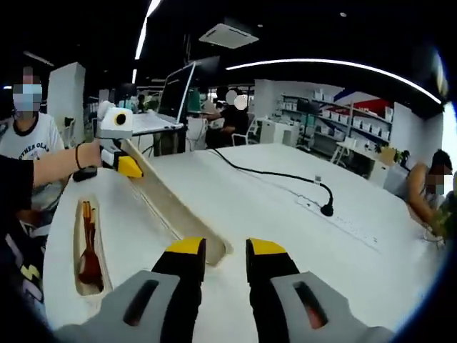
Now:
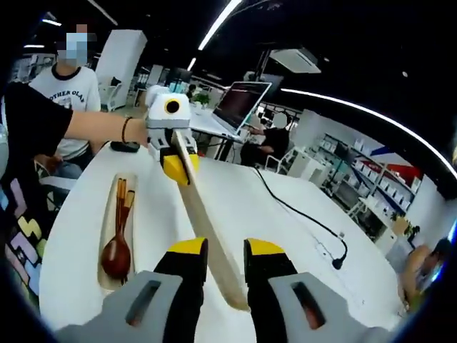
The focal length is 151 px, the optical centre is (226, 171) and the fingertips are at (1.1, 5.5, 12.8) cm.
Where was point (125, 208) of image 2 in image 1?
[91, 224]
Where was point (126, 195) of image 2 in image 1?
[91, 213]
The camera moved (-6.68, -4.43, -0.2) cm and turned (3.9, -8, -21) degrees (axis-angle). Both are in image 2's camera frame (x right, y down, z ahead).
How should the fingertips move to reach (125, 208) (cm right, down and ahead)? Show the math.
Same point in image 1: (91, 224)
Lens distortion: too large to triangulate
Depth: about 21.2 cm
Right of the camera: about -17.4 cm
Down from the camera: about 6.3 cm
Offset = (right, down, depth) - fingertips = (-17.4, 6.3, 21.2) - (1.1, 5.5, 12.8) = (-18.5, 0.8, 8.4) cm
If I closed now, would that point be between the fingertips? no
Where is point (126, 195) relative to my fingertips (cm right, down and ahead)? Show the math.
Same point in image 1: (91, 213)
Lens distortion: too large to triangulate
Depth: about 24.0 cm
Right of the camera: about -19.1 cm
Down from the camera: about 4.5 cm
Offset = (right, down, depth) - fingertips = (-19.1, 4.5, 24.0) - (1.1, 5.5, 12.8) = (-20.2, -1.0, 11.2) cm
If I closed now, would that point be between the fingertips? no
